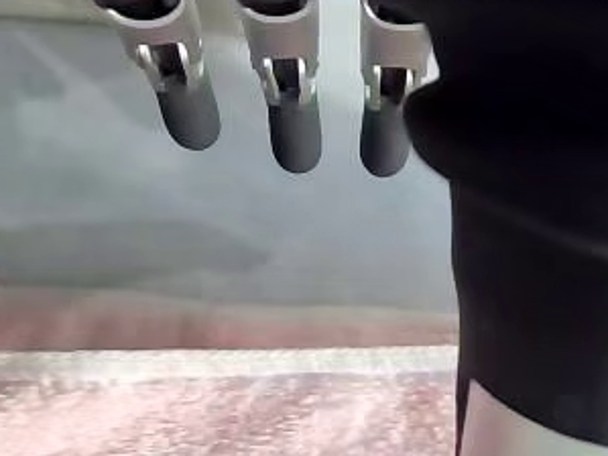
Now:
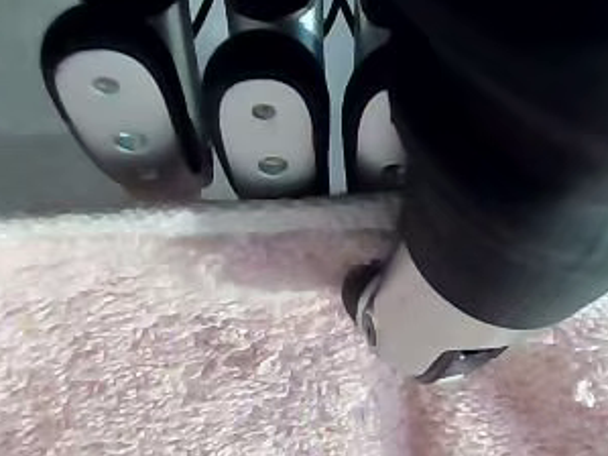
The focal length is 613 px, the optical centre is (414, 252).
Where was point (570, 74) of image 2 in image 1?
on the gripper
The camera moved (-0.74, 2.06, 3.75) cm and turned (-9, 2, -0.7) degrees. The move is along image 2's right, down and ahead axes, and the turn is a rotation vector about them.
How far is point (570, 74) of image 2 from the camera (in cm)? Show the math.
Match in image 1: it moves with the camera, so can't triangulate
Depth by eye ≈ 5.3 cm
